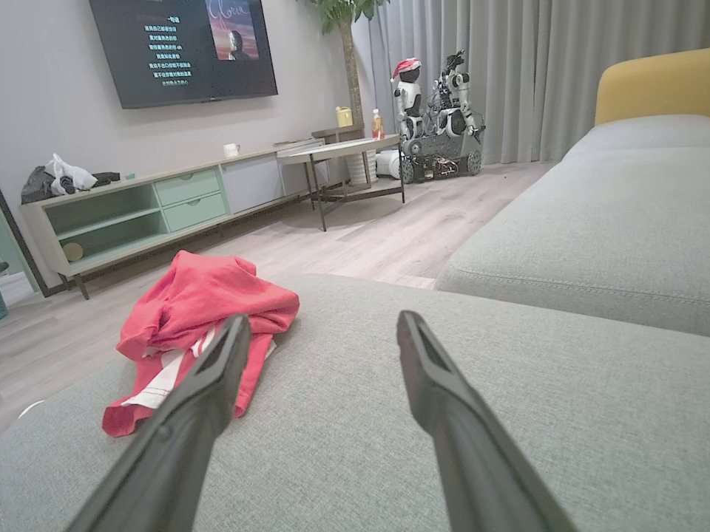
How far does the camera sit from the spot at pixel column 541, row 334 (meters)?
Around 0.349 meters.
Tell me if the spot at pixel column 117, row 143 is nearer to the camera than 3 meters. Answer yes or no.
Yes.
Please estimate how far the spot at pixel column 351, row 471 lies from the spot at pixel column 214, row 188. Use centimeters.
Just about 227.1 centimeters.
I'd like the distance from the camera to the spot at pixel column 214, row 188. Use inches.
Estimated at 87.8 inches.
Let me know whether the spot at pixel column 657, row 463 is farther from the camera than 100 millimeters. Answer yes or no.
Yes.
